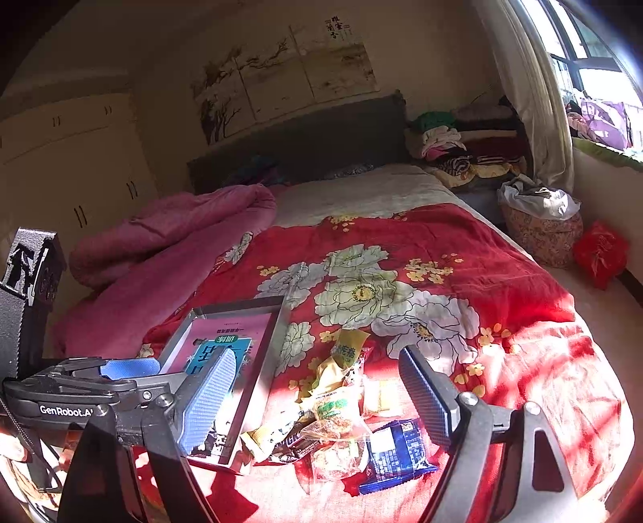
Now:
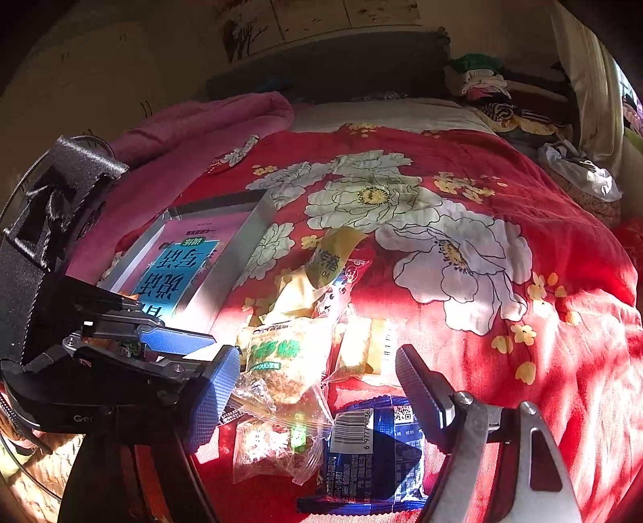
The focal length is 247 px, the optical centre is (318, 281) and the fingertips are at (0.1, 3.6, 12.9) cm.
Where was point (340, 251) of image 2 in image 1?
[355, 345]
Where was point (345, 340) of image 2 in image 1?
[365, 396]
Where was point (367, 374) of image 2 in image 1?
[382, 411]
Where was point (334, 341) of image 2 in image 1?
[359, 397]
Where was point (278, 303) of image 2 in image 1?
[321, 382]
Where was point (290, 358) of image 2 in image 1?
[343, 407]
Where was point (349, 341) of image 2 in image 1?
[368, 396]
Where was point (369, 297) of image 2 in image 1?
[375, 368]
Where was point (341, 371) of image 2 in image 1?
[367, 412]
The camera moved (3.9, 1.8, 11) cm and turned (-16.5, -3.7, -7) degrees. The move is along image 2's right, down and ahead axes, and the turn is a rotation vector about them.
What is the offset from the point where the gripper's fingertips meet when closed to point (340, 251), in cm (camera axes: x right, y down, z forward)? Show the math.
In image 1: (355, 345)
Lens distortion: too large to triangulate
Depth: about 16.2 cm
Right of the camera = (x - centre x) * depth / focal length = (340 - 318) * 16.2 / 247 = 1.4 cm
Down from the camera = (y - centre y) * depth / focal length = (251 - 281) * 16.2 / 247 = -2.0 cm
From the fingertips = (right, down, depth) - fingertips = (1.4, -2.0, 16.2) - (0.1, 3.6, 12.9) = (1.3, -5.6, 3.3) cm
Is that point where the fingertips would close? no
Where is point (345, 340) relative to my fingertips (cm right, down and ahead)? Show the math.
In image 1: (365, 396)
Lens distortion: too large to triangulate
Depth: about 14.5 cm
Right of the camera = (x - centre x) * depth / focal length = (345 - 318) * 14.5 / 247 = 1.6 cm
Down from the camera = (y - centre y) * depth / focal length = (340 - 281) * 14.5 / 247 = 3.5 cm
From the fingertips = (right, down, depth) - fingertips = (1.6, 3.5, 14.5) - (0.1, 3.6, 12.9) = (1.5, -0.1, 1.6) cm
Is that point where the fingertips would close? no
